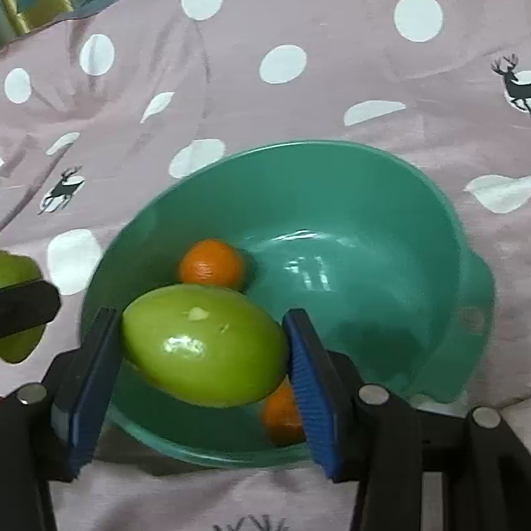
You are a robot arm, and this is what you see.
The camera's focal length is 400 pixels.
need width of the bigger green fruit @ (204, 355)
46 millimetres
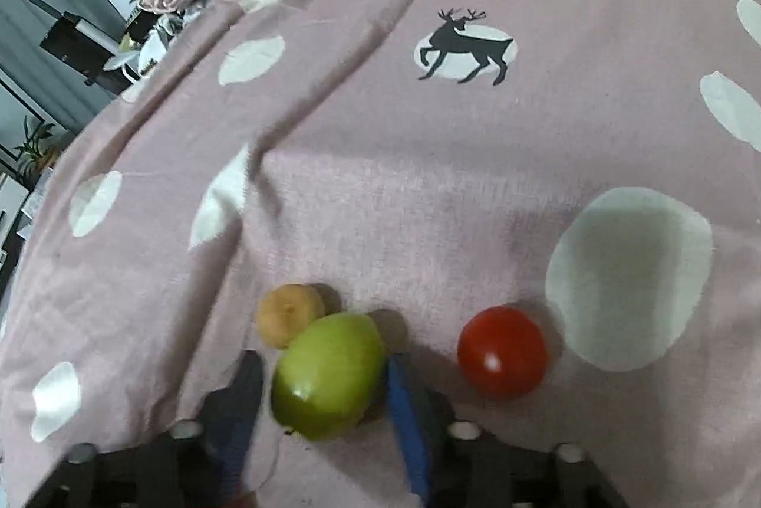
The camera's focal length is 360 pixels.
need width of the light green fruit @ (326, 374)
33 millimetres
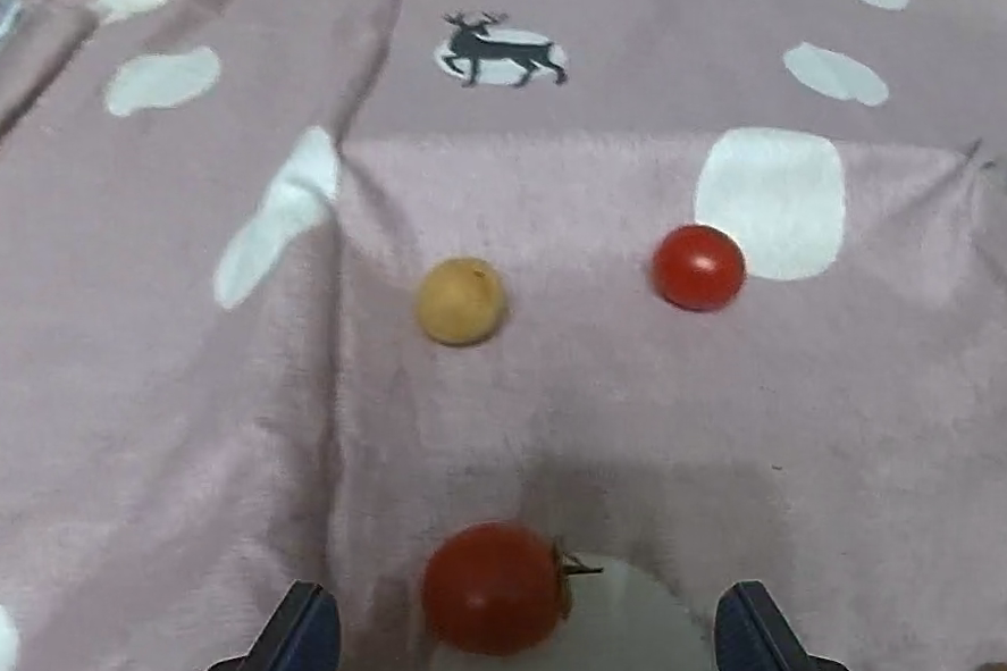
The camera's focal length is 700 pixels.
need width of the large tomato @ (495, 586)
32 millimetres
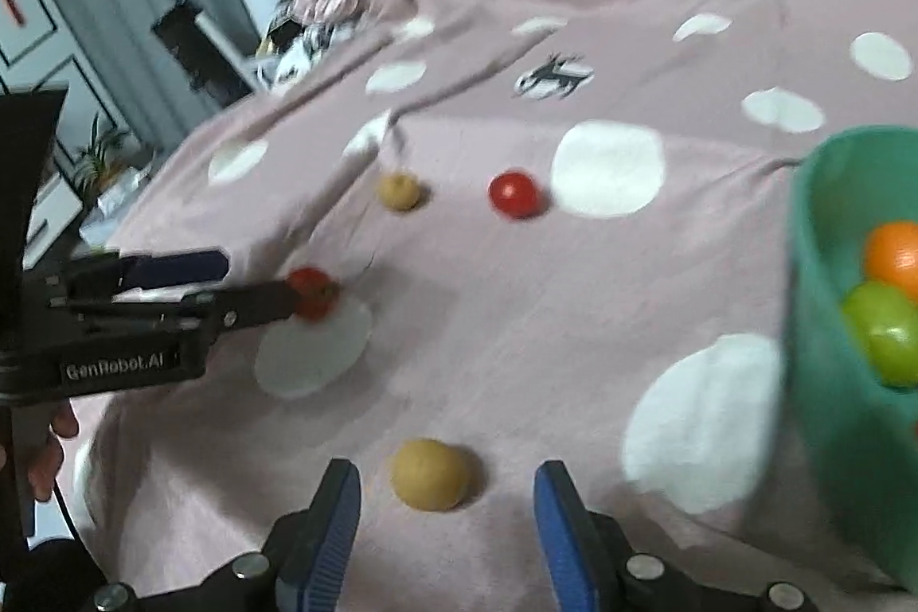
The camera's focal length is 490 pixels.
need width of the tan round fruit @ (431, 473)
29 millimetres
